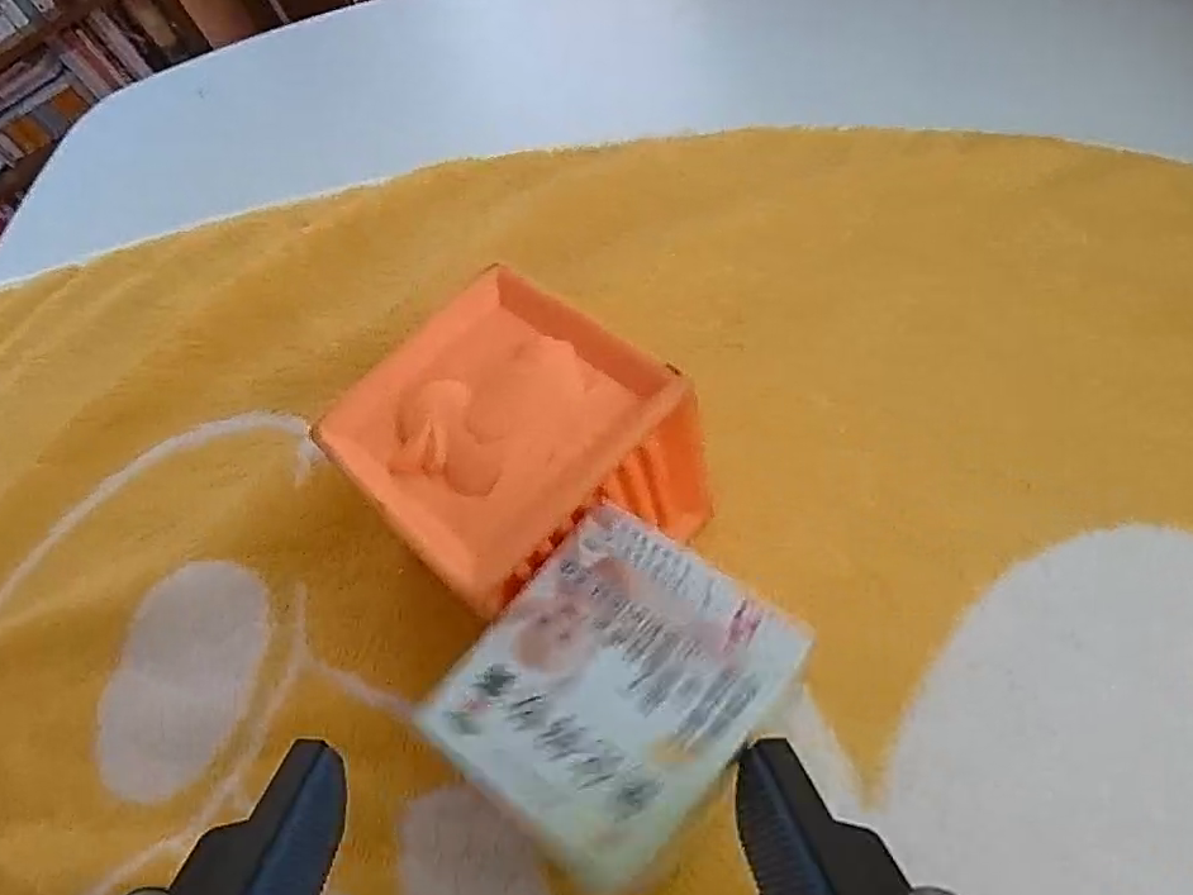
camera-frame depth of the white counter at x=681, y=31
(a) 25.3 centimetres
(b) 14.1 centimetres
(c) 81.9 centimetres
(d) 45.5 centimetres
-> a
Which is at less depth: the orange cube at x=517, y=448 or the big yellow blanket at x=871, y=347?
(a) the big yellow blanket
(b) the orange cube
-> b
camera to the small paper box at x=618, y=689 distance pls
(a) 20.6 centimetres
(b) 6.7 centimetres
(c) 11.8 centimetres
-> c
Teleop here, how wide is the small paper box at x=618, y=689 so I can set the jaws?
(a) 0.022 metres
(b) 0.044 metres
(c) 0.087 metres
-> b
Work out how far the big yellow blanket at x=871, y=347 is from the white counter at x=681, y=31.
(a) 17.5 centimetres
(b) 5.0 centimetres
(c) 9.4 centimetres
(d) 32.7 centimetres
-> a
